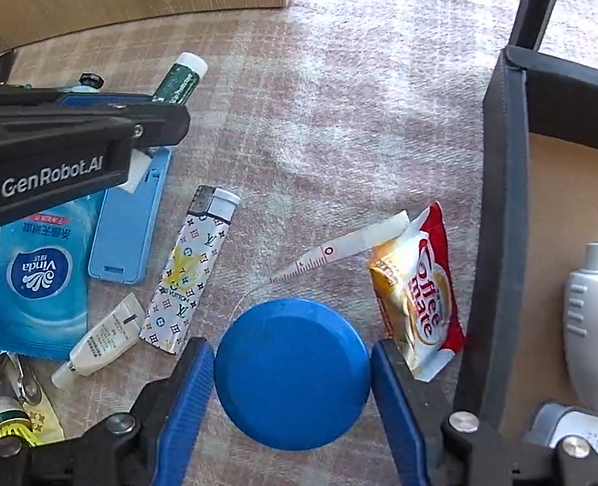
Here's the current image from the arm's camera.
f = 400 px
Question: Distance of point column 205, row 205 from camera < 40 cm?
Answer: Yes

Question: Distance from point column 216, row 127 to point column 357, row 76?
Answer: Taking depth into account, point column 357, row 76 and point column 216, row 127 are 7.7 cm apart.

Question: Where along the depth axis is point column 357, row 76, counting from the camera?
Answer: The camera is separated from point column 357, row 76 by 18.8 cm.

